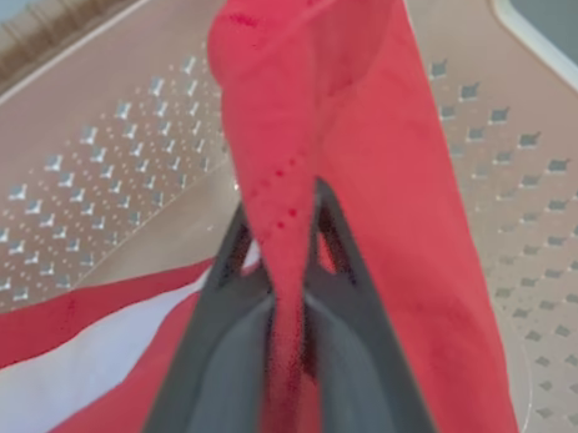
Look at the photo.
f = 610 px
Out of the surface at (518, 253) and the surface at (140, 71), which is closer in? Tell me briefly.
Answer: Pretty sure it's the surface at (140, 71).
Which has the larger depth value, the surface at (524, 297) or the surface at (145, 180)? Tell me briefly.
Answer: My answer is the surface at (524, 297).
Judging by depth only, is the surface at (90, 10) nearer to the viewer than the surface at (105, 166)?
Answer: Yes.
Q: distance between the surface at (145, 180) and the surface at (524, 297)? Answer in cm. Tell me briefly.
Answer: My estimate is 15.9 centimeters.
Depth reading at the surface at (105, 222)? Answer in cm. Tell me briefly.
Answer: 21.2 centimeters, roughly.
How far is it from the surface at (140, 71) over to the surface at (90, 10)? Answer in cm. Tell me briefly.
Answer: Best guess: 3.3 centimeters.
